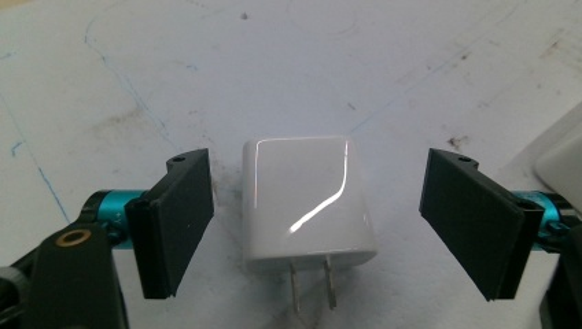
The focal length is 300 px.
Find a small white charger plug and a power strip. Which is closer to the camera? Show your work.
Small white charger plug: at (309, 202), depth: about 10.8 cm
Power strip: at (559, 156), depth: about 14.0 cm
Compare the depths: 10.8 < 14.0
Closer: small white charger plug
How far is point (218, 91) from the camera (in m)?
0.168
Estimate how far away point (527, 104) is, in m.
0.180
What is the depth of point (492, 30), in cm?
21.6
